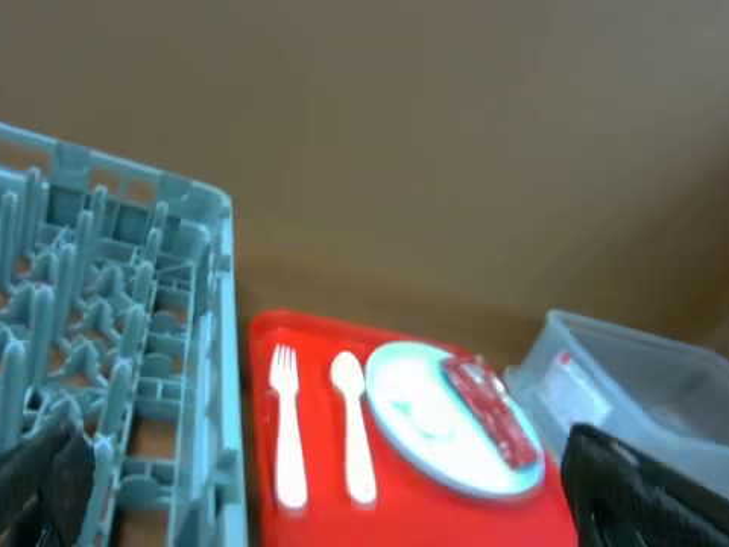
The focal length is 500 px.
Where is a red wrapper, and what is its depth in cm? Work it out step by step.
Pixel: (473, 380)
Edge pixels: (458, 358), (532, 462)
Apparent span = √((532 − 458)² + (462 − 358)²) = 128 px
Real span ≈ 12.8 cm
Distance from the camera = focal length × real span ÷ apparent span = 500 × 12.8 ÷ 128 = 50.0 cm
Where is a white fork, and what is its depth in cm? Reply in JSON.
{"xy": [284, 379], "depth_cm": 43.4}
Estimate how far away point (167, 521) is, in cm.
28.8
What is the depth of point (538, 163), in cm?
65.5
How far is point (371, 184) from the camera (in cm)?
63.0
